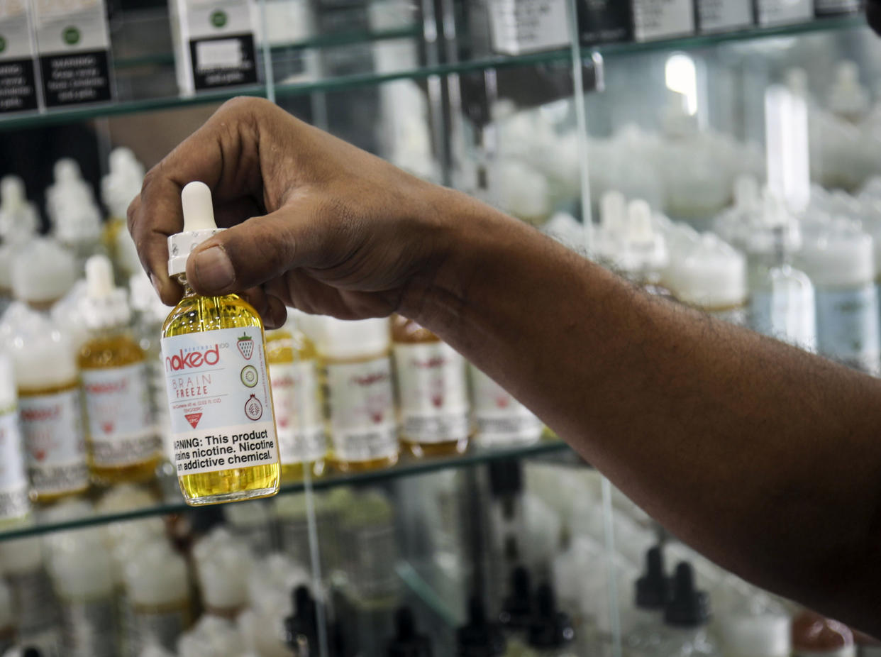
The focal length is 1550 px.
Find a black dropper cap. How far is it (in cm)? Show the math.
Position in the image: (686, 601)
Edge pixels: (683, 561), (689, 626)
Size in the image = √((689 - 683)² + (626 - 561)²) = 65 px
Real size ≈ 3.5 cm
Distance = focal length · real size / size in the image = 1550 · 3.5 / 65 = 83.5 cm
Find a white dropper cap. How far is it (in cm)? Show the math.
Position in the image: (192, 225)
Edge pixels: (175, 274), (206, 184)
Size in the image = √((206 - 175)² + (274 - 184)²) = 95 px
Real size ≈ 3.4 cm
Distance = focal length · real size / size in the image = 1550 · 3.4 / 95 = 55.5 cm
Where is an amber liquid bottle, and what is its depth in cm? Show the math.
Position in the image: (115, 386)
Edge pixels: (98, 255), (126, 481)
Size in the image = √((126 - 98)² + (481 - 255)²) = 228 px
Real size ≈ 11.4 cm
Distance = focal length · real size / size in the image = 1550 · 11.4 / 228 = 77.5 cm
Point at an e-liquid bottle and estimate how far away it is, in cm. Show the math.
Position in the image: (215, 380)
Edge pixels: (189, 185), (233, 499)
Size in the image = √((233 - 189)² + (499 - 185)²) = 317 px
Real size ≈ 10.8 cm
Distance = focal length · real size / size in the image = 1550 · 10.8 / 317 = 52.8 cm
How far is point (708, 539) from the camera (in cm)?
62.1
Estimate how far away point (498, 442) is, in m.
0.816
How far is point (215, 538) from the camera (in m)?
0.904
